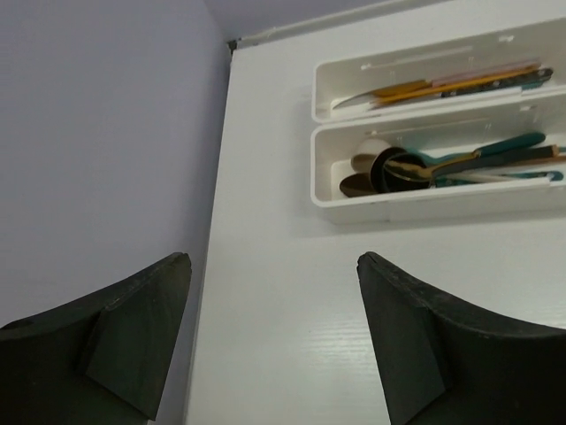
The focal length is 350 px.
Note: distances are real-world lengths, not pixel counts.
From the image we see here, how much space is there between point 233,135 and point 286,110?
8.1cm

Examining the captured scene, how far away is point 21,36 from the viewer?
25.1cm

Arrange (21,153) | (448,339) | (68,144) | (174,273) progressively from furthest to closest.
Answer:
(68,144) → (21,153) → (174,273) → (448,339)

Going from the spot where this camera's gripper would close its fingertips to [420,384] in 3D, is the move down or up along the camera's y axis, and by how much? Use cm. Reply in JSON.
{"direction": "down", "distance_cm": 2.4}

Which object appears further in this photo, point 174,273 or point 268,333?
point 268,333

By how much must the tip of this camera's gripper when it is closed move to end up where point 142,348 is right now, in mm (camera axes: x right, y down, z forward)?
(-36, 22, -48)

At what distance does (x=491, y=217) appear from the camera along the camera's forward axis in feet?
1.11

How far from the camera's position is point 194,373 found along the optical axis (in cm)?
35.7

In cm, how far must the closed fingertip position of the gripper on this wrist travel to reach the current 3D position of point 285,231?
24.6

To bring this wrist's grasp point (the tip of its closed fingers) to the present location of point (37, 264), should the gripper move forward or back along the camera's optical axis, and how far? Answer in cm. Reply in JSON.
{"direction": "forward", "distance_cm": 10.0}

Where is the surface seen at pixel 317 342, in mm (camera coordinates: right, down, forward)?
(31, 121, 335)

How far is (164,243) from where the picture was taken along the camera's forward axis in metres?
0.39

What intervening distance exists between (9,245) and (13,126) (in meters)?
0.08

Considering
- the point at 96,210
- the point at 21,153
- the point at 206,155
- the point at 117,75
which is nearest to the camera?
the point at 21,153

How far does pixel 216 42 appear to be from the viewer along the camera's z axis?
1.880 ft

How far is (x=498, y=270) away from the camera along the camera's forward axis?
316mm

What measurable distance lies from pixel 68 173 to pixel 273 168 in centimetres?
22.8

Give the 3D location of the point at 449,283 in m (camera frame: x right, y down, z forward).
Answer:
(0.154, 0.062, 0.323)

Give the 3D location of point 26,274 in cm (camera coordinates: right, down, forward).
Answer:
(-18.3, 4.1, 24.1)

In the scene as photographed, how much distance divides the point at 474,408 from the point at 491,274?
297 millimetres

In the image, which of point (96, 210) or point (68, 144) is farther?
point (96, 210)

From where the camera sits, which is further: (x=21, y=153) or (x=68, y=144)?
(x=68, y=144)

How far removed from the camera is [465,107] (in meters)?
0.33

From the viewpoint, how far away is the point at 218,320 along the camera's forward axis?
37.2cm

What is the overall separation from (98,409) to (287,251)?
309mm

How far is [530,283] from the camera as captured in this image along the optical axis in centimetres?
30.4

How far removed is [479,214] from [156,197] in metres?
0.34
